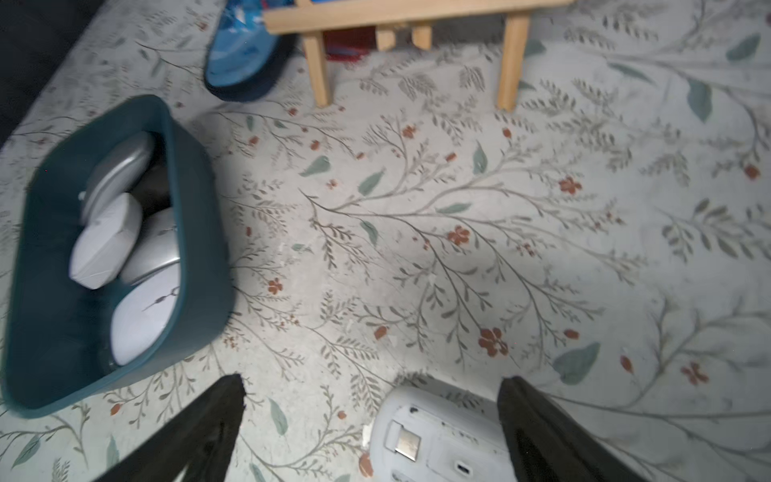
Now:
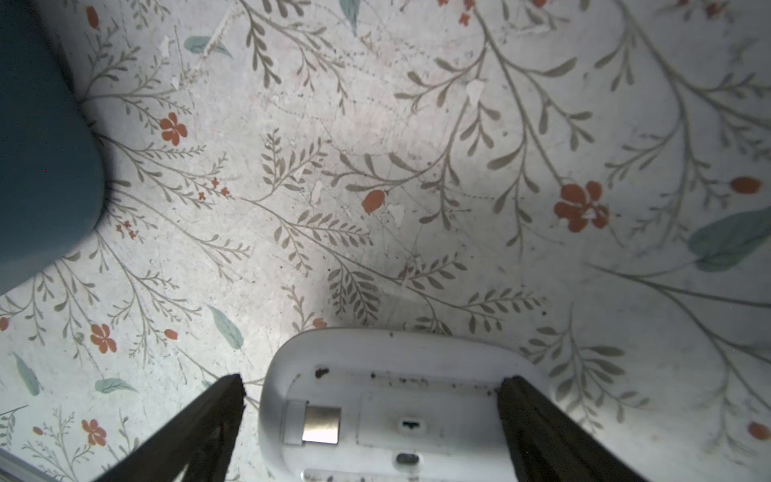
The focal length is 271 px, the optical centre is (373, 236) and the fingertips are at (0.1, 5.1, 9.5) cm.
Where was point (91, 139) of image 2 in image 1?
[231, 289]
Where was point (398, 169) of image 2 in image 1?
[394, 315]
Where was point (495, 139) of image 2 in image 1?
[443, 303]
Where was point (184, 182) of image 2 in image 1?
[274, 315]
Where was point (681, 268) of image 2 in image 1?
[554, 381]
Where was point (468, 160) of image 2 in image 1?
[431, 312]
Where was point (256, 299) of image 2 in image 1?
[302, 394]
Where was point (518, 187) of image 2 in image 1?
[458, 329]
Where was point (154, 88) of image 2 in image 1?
[270, 265]
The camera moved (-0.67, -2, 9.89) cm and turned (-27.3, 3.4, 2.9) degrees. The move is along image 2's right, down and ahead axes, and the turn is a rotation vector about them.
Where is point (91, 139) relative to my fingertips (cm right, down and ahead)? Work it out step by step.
Same point in image 1: (231, 289)
Lens distortion: small
Corrected for the turn = (231, 289) rotated by (27.3, -3.4, -2.9) degrees = (207, 165)
Parallax in x = 207 - 91 = 116 px
Pixels from centre = 207 - 373 = -166 px
Depth = (focal length * move right - pixels from centre * move ahead) / parallax = (271 * (-0.67) - (-166) * 9.89) / 116 = (-181.57 - (-1641.74)) / 116 = 1460.17 / 116 = 12.6 cm
Right of the camera ~ -13.2 cm
Down from the camera ~ -4.2 cm
Offset = (right, down, depth) - fingertips = (-13.2, -4.2, 12.6) - (0.1, 5.1, 9.5) = (-13.3, -9.3, 3.1) cm
Would the fingertips close on that exact spot? no
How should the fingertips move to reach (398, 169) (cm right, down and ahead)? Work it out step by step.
Same point in image 1: (394, 315)
Lens distortion: small
Corrected for the turn = (394, 315) rotated by (27.3, -3.4, -2.9) degrees = (378, 182)
Parallax in x = 378 - 398 = -20 px
Pixels from centre = 378 - 373 = 5 px
Depth = (focal length * move right - pixels from centre * move ahead) / parallax = (271 * (-0.67) - 5 * 9.89) / (-20) = (-181.57 - 49.45) / (-20) = -231.02 / (-20) = 11.6 cm
Right of the camera ~ 1.1 cm
Down from the camera ~ -2.7 cm
Offset = (right, down, depth) - fingertips = (1.1, -2.7, 11.6) - (0.1, 5.1, 9.5) = (1.0, -7.8, 2.1) cm
Would the fingertips close on that exact spot? no
